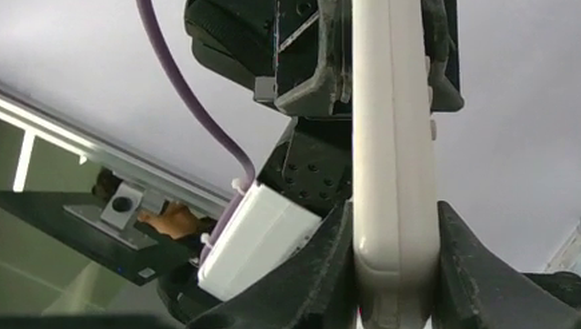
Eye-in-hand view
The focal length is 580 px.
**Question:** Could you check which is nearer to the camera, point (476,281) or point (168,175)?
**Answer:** Depth-wise, of point (476,281) and point (168,175), the nearer is point (476,281).

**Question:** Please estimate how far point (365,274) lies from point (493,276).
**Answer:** In the real scene, point (365,274) and point (493,276) are separated by 0.027 meters, point to point.

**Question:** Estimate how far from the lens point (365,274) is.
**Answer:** The range from the camera to point (365,274) is 0.109 meters.

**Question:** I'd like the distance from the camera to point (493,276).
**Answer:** Measured from the camera, point (493,276) is 0.090 meters away.

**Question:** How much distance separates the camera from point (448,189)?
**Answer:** From where the picture was taken, point (448,189) is about 0.758 meters away.

